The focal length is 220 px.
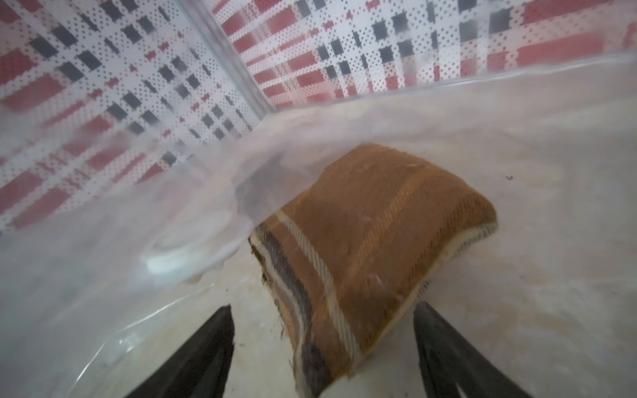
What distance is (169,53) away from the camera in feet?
1.395

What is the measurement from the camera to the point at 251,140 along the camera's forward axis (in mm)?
507

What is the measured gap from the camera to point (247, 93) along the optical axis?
0.541 m

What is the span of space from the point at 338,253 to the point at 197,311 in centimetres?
20.2

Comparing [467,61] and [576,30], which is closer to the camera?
[576,30]

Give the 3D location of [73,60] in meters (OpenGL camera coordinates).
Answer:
(-0.376, 0.192, -0.339)

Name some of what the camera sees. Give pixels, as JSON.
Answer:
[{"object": "bag", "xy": [103, 257]}]

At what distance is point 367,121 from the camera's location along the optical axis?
1.086ft

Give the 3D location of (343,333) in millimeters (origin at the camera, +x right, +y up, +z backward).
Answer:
(11, -57, -99)

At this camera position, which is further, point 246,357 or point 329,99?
point 329,99

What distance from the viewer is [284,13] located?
0.381 metres

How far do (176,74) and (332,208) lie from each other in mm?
469

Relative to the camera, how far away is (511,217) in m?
0.160

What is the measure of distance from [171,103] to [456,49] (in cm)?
50.1

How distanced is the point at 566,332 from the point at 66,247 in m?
0.592

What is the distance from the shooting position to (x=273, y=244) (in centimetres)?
15.7

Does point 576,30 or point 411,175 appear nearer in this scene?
point 411,175

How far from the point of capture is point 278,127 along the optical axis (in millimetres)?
484
